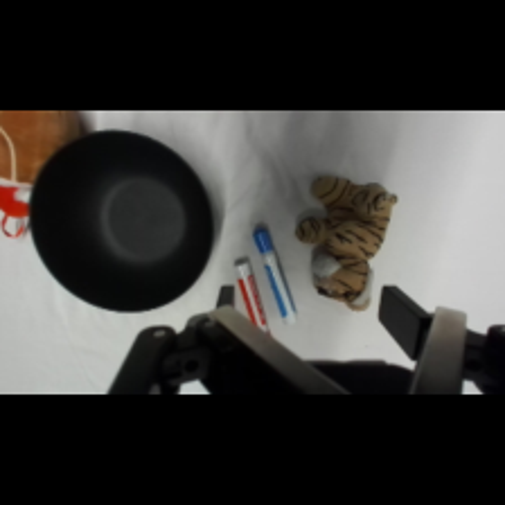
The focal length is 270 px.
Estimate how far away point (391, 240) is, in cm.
32.5
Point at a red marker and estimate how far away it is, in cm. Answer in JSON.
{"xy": [251, 296], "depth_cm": 32.4}
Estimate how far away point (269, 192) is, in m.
0.314
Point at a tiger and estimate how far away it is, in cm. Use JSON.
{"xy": [343, 240], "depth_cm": 26.2}
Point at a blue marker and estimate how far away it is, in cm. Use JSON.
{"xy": [273, 271], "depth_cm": 31.7}
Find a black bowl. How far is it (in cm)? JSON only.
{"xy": [122, 219], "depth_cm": 31.5}
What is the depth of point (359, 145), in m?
0.303
